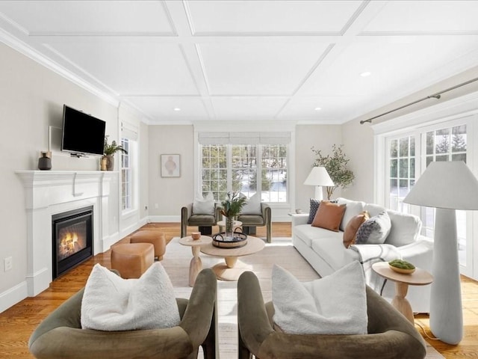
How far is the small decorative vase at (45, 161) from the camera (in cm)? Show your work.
Edge pixels: (44, 151), (44, 170)
Physical span: about 19.9 cm
Apparent span = 170 - 151 = 19 px
Focal length: about 270 px
Depth = focal length * physical span / apparent span = 270 * 19.9 / 19 = 282.8 cm
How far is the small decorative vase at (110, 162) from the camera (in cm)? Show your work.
Edge pixels: (110, 154), (110, 170)
Physical span: about 25.6 cm
Apparent span = 170 - 154 = 16 px
Depth = focal length * physical span / apparent span = 270 * 25.6 / 16 = 432.0 cm
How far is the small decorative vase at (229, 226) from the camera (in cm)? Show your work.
Edge pixels: (229, 217), (229, 239)
Physical span: about 27.9 cm
Apparent span = 239 - 217 = 22 px
Depth = focal length * physical span / apparent span = 270 * 27.9 / 22 = 342.4 cm
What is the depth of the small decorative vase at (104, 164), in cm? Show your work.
Edge pixels: (103, 155), (103, 170)
Physical span: about 24.1 cm
Apparent span = 170 - 155 = 15 px
Depth = focal length * physical span / apparent span = 270 * 24.1 / 15 = 433.8 cm
